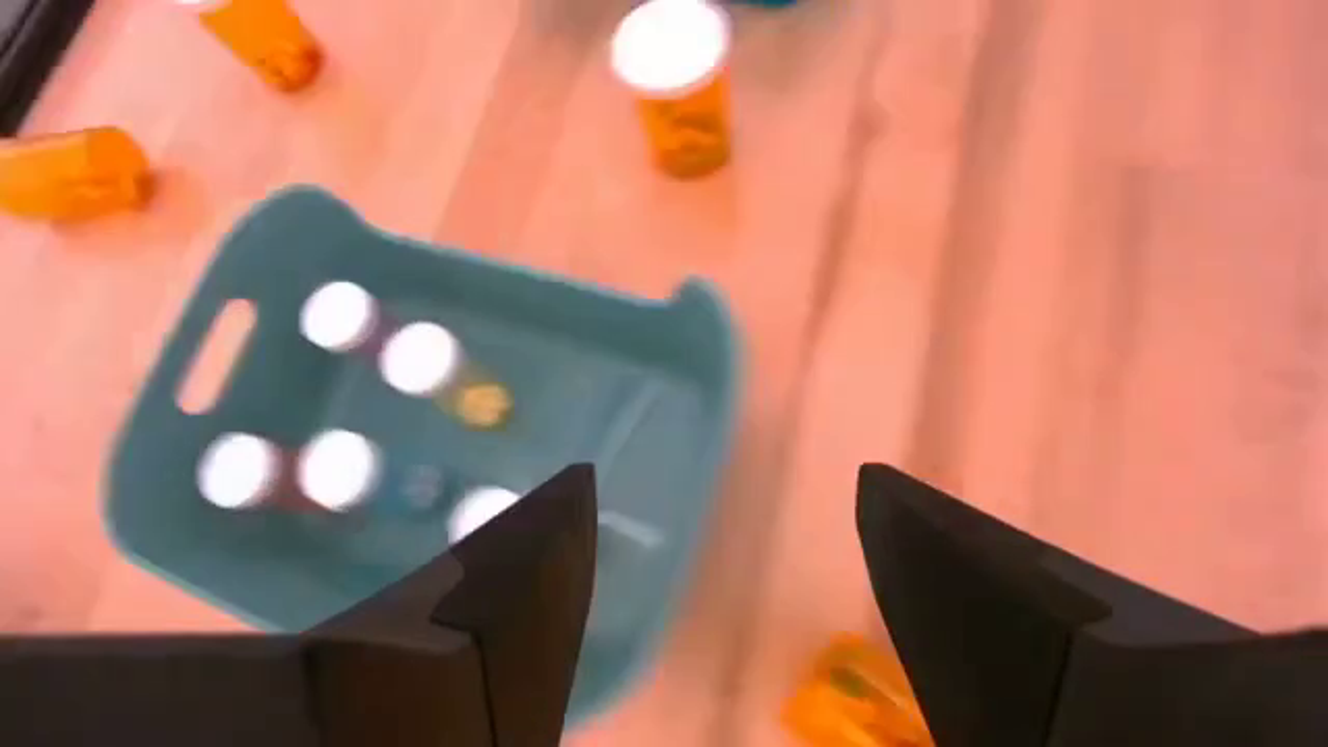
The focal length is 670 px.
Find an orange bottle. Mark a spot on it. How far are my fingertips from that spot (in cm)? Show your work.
Where the fingertips would meet: at (732, 496), depth ≈ 11.0 cm
Orange bottle: at (75, 175), depth ≈ 34.6 cm
Ahead = object depth - fingertip depth = 34.6 - 11.0 = 23.6 cm
Right of the fingertips ≈ -31.9 cm
Down from the fingertips ≈ -12.5 cm
Total distance = √(ahead² + right² + down²) = √(23.6² + (-31.9)² + (-12.5)²) = 41.6 cm
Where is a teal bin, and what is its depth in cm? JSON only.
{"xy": [615, 364], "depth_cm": 29.2}
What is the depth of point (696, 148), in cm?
29.7
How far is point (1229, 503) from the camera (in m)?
0.24
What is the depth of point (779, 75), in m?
0.32
